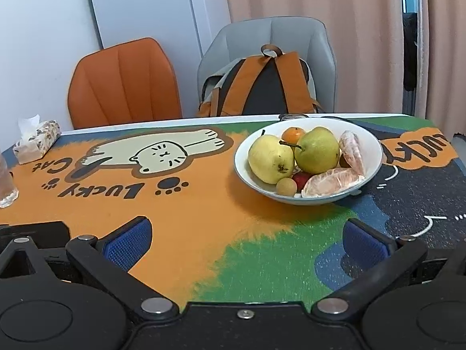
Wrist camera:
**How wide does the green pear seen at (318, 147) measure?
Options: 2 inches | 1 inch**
2 inches

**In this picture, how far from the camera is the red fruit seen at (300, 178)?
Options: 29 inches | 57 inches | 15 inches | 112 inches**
15 inches

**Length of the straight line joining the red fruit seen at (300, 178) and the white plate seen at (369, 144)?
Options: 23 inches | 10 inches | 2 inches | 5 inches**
5 inches

